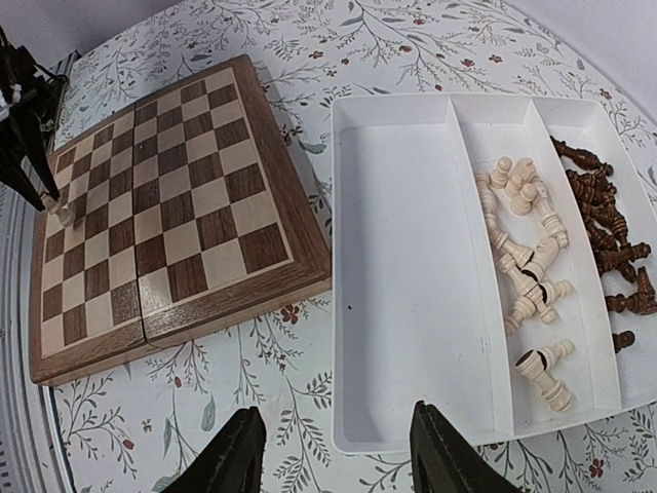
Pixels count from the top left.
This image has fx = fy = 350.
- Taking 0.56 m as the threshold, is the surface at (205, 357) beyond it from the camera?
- No.
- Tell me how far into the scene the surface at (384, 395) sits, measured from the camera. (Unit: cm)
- Its depth is about 20.8 cm.
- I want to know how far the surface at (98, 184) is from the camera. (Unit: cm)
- Approximately 29.3 cm.
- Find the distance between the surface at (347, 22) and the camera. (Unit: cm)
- 40.2 cm.
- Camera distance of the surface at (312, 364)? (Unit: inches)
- 8.8 in or so.
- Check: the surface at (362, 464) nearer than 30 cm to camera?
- Yes.
